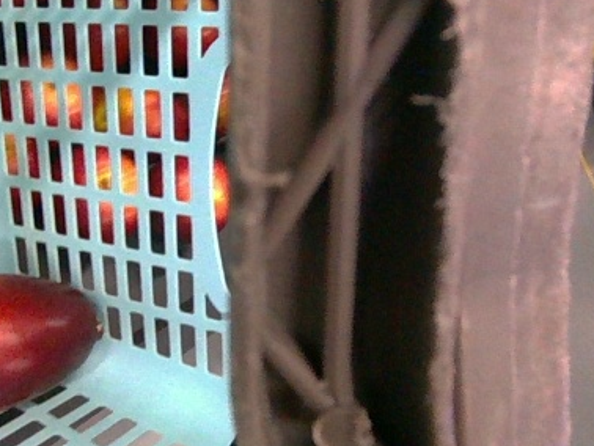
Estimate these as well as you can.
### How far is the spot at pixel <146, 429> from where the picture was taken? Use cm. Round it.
28 centimeters

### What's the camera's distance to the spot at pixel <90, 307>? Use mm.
307 millimeters

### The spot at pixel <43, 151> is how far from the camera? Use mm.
305 millimeters

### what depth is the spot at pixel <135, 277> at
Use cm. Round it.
31 centimeters

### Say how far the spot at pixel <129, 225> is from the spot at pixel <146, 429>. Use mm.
94 millimeters

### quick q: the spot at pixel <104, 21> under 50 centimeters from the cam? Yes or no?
yes

